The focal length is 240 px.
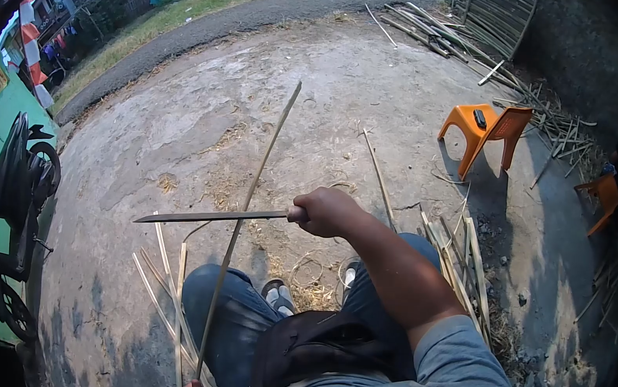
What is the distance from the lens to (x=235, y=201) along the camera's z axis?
0.938m

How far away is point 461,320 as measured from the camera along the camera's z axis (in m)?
0.256

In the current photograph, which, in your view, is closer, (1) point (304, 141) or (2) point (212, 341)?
(2) point (212, 341)

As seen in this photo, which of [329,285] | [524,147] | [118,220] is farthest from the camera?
[524,147]

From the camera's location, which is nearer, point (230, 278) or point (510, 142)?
point (230, 278)

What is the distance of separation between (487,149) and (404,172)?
57.0 cm

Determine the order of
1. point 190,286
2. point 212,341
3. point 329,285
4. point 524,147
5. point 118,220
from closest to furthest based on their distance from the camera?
point 212,341 → point 190,286 → point 329,285 → point 118,220 → point 524,147

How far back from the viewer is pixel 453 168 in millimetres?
971

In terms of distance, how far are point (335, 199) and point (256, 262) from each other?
1.773 ft

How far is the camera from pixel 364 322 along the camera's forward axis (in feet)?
1.224

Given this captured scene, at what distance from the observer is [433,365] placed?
0.219 metres

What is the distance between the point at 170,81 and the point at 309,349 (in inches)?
78.91

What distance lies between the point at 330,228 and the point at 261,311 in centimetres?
22.7

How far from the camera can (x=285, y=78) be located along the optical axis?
1.361m

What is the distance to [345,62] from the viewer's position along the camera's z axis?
142.8 cm

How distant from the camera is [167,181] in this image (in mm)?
1012

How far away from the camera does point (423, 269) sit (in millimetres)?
312

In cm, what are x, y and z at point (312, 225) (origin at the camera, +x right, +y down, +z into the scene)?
(0.6, 5.4, 41.1)

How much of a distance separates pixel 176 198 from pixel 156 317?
52.0cm

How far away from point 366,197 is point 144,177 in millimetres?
1070

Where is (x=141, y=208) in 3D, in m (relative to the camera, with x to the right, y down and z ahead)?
(-0.791, 0.055, 0.936)

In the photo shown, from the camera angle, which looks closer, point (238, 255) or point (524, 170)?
point (238, 255)

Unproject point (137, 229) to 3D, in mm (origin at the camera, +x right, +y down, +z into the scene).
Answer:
(-773, 144, 873)
